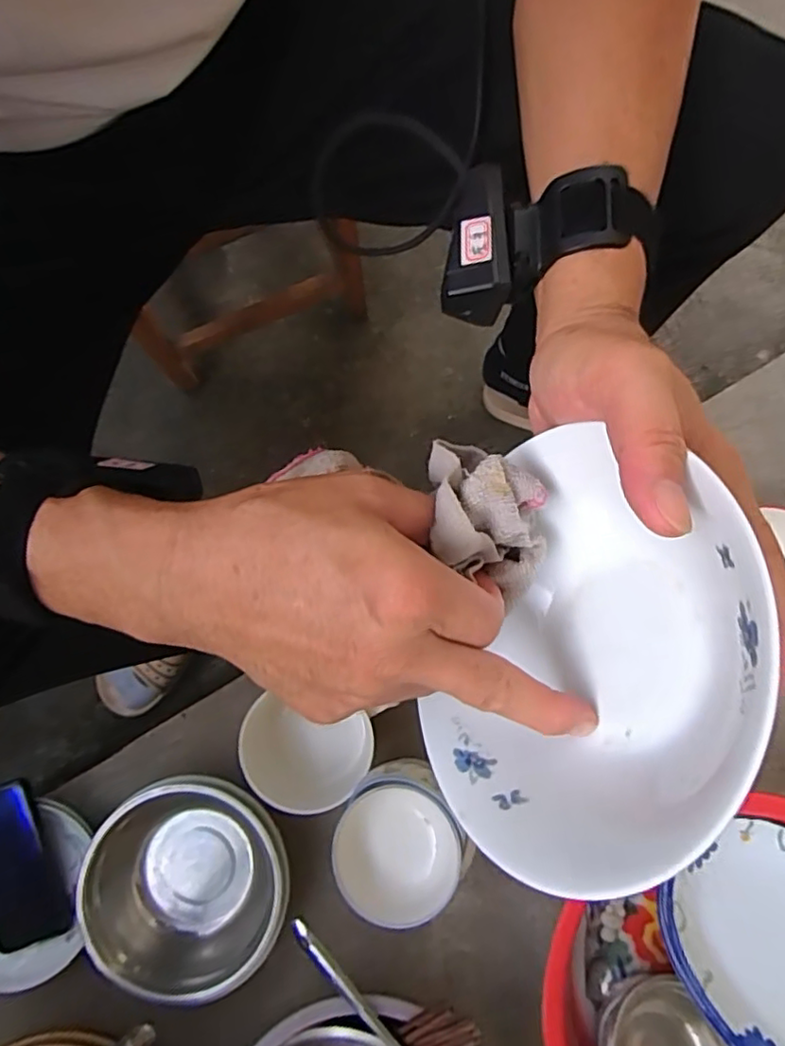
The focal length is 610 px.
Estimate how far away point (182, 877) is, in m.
0.549
